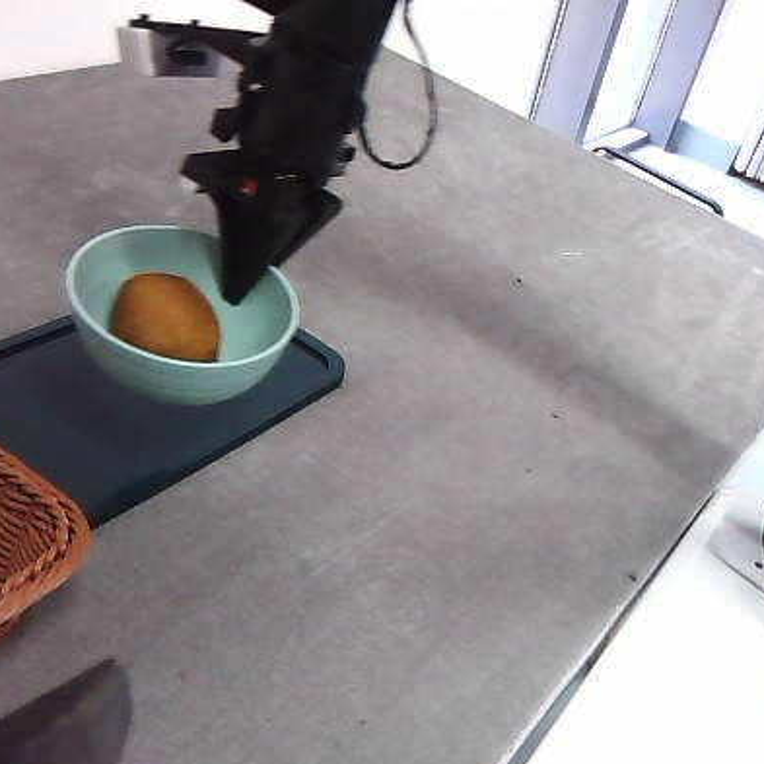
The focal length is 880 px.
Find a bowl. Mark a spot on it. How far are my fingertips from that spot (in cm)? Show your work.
Where the fingertips would meet: at (466, 680), depth ~ 12.3 cm
Bowl: at (257, 325), depth ~ 57.4 cm
Forward = object depth - fingertip depth = 57.4 - 12.3 = 45.1 cm
Right of the fingertips ~ -13.2 cm
Down from the fingertips ~ -12.2 cm
Straight-line distance = sqrt(forward**2 + right**2 + down**2) = sqrt(45.1**2 + (-13.2)**2 + (-12.2)**2) = 48.5 cm
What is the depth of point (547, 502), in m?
0.601
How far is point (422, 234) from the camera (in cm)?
84.7
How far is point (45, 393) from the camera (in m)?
0.557
